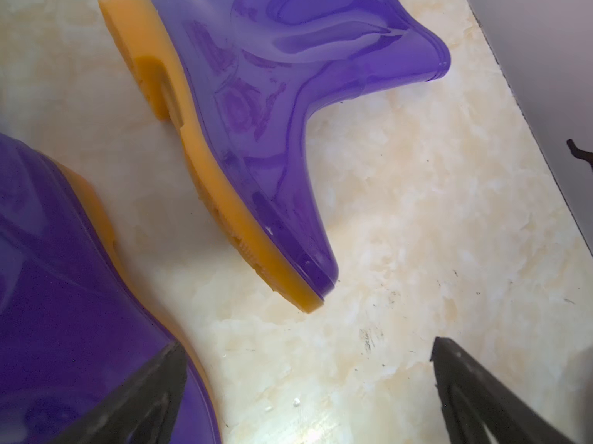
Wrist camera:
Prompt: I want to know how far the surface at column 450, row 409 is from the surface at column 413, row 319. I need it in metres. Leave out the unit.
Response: 0.155

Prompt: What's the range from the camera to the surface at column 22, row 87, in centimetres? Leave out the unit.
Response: 20.2

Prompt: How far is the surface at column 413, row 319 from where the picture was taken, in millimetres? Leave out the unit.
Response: 231

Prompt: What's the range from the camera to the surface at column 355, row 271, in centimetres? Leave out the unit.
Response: 22.9

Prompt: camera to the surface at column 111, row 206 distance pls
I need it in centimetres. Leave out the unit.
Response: 20.0

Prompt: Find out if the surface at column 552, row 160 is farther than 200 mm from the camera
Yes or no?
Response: Yes.

